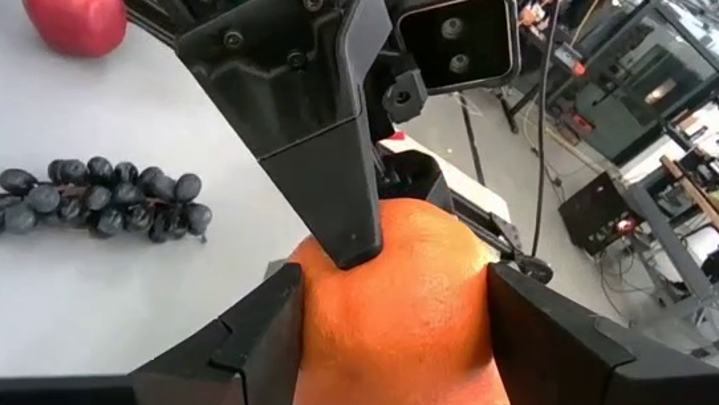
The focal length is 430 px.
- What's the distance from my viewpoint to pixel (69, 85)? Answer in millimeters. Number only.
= 386
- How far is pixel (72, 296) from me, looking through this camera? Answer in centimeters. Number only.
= 27.8
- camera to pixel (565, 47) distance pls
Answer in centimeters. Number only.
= 373.6
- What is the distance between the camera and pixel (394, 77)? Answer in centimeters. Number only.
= 17.6
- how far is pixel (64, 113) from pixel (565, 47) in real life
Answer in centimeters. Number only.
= 414.0
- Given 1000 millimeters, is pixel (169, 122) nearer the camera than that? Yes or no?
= Yes
